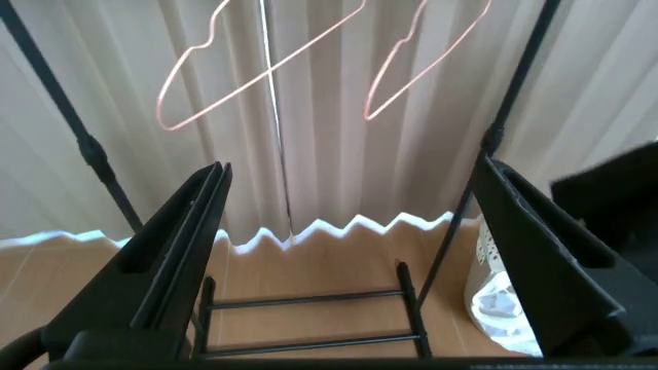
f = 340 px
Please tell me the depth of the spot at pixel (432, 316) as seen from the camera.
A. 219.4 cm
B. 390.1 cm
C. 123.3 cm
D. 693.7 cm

C. 123.3 cm

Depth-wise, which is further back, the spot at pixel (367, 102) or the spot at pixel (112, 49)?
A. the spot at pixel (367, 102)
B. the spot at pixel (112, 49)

A. the spot at pixel (367, 102)

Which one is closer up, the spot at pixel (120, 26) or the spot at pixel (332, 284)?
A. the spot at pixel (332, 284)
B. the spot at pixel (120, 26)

B. the spot at pixel (120, 26)

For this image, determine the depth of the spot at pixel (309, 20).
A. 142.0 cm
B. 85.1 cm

B. 85.1 cm

